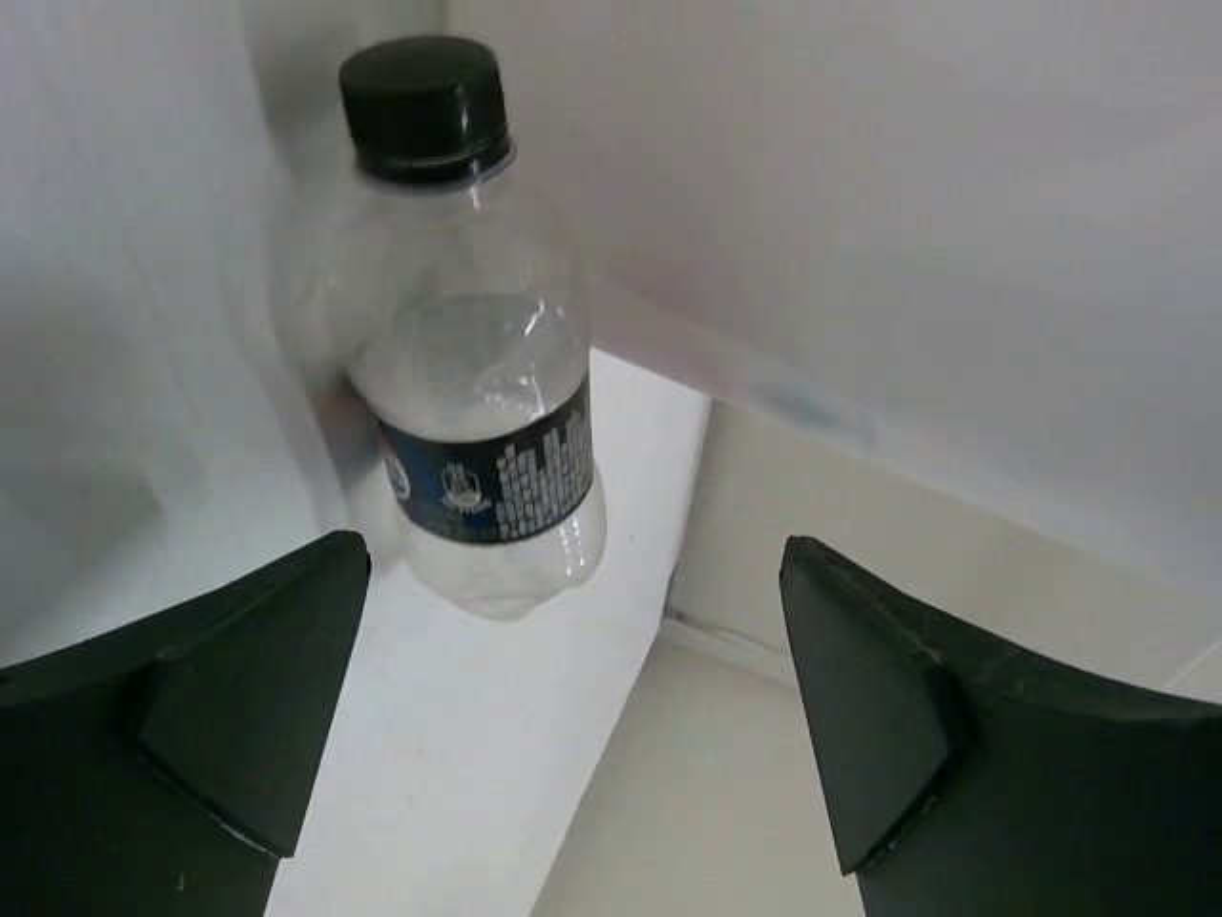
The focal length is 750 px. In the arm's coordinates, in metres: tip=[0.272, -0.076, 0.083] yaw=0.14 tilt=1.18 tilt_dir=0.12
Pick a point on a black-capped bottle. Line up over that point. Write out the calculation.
Black-capped bottle: pixel (468, 383)
Going straight down, the gripper lands at: (257, 437)
Offset right in the picture ≈ 0.022 m
Offset up in the picture ≈ 0.013 m
Picture right, in the arm's axes = (cos(yaw), sin(yaw)) = (cos(0.14), sin(0.14)) = (0.990, 0.140)
Picture up, in the arm's axes = (-sin(yaw), cos(yaw)) = (-0.140, 0.990)
Move = offset right × picture right + offset up × picture up = 0.022 × (0.990, 0.140) + 0.013 × (-0.140, 0.990) = (0.020, 0.016) m
Goal = tip + move = (0.272, -0.076) + (0.020, 0.016) = (0.292, -0.060) m
Distance to move = √(0.020² + 0.016²) = 0.026 m
Already lined up (within 0.02 m)? 0.026 ≥ 0.02, so no
